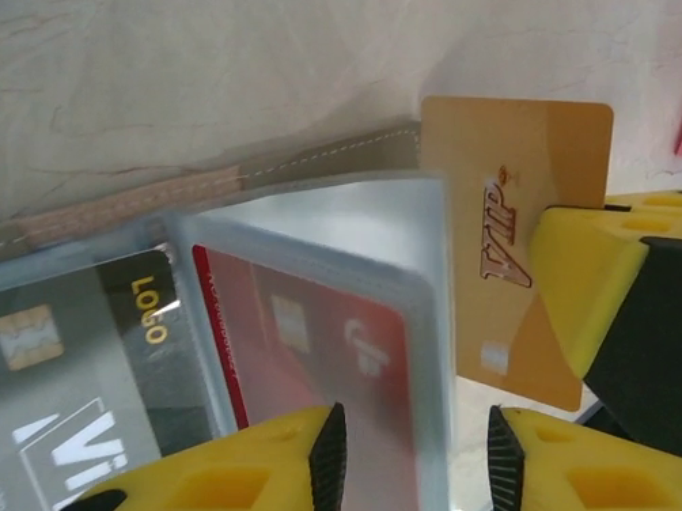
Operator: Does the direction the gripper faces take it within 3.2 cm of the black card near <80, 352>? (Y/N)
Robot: N
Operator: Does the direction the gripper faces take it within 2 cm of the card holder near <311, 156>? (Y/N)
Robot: N
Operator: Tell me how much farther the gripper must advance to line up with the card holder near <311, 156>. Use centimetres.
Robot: Approx. 6.4 cm
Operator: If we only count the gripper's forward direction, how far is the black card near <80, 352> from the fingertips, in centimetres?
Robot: Approx. 1.8 cm
